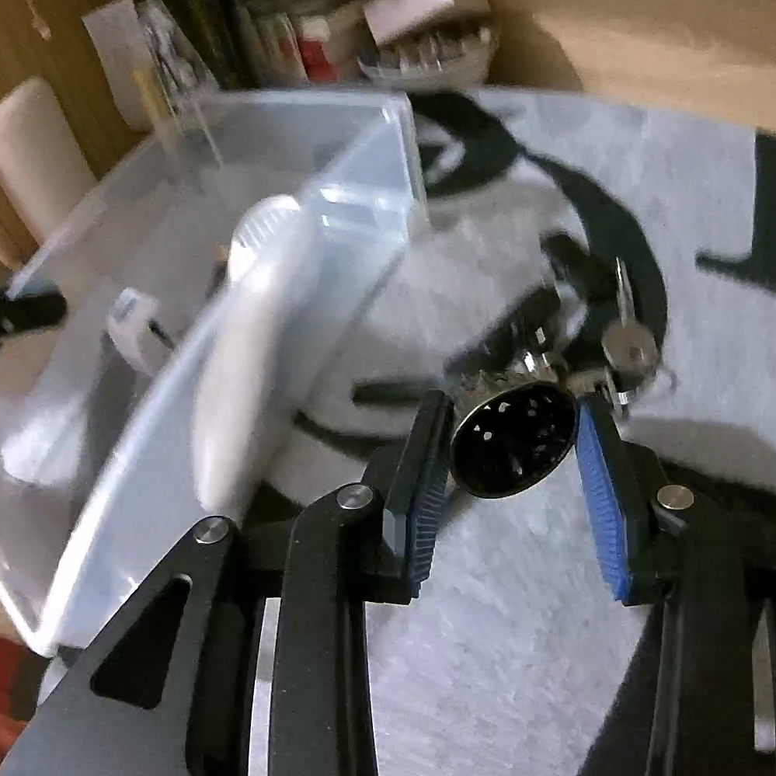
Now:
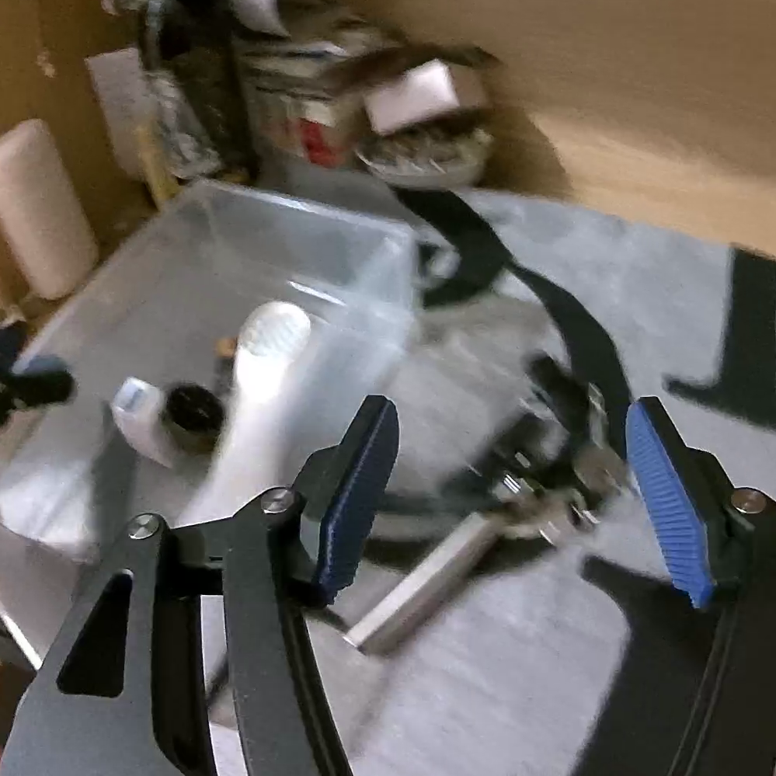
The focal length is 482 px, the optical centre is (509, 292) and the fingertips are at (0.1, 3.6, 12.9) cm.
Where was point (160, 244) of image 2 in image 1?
[153, 159]
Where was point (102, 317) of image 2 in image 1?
[95, 237]
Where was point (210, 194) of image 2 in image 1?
[204, 106]
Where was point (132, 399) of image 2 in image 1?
[125, 311]
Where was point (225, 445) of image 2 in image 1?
[218, 346]
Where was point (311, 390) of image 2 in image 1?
[310, 285]
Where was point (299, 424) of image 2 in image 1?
[297, 318]
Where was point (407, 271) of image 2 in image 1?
[409, 151]
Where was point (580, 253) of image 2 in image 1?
[596, 140]
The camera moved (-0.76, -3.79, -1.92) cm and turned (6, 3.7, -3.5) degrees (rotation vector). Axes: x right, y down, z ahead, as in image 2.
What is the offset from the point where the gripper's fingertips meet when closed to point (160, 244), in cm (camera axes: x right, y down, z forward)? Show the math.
Match in image 1: (153, 159)
Lens distortion: too large to triangulate
Depth ≈ 23.5 cm
Right of the camera ≈ -21.3 cm
Down from the camera ≈ -2.9 cm
Offset = (right, down, depth) - fingertips = (-21.3, -2.9, 23.5) - (0.1, 3.6, 12.9) = (-21.4, -6.5, 10.6) cm
Would closing now pinch that exact spot? no
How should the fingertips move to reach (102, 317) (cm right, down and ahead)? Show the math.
Match in image 1: (95, 237)
Lens distortion: too large to triangulate
Depth ≈ 20.7 cm
Right of the camera ≈ -24.0 cm
Down from the camera ≈ 1.5 cm
Offset = (right, down, depth) - fingertips = (-24.0, 1.5, 20.7) - (0.1, 3.6, 12.9) = (-24.1, -2.1, 7.8) cm
Would closing now pinch that exact spot? no
